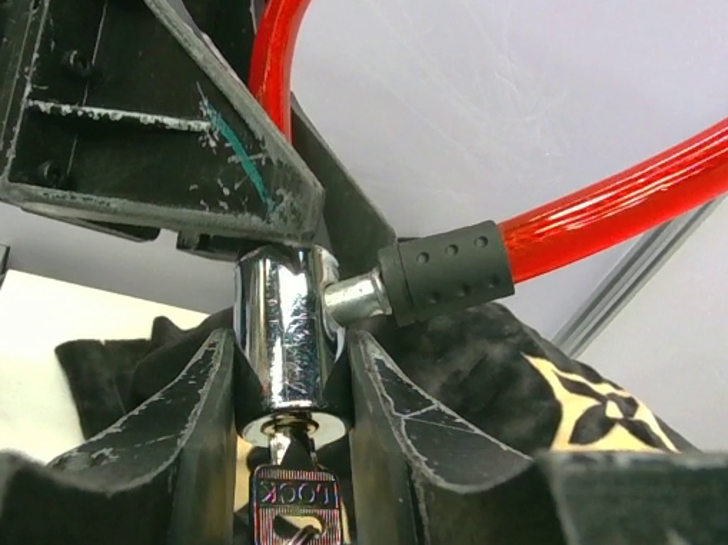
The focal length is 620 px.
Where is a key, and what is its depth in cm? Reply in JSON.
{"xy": [295, 495], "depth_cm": 11.8}
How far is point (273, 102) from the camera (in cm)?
16.9
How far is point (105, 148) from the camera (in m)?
0.157
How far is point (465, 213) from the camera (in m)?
0.717
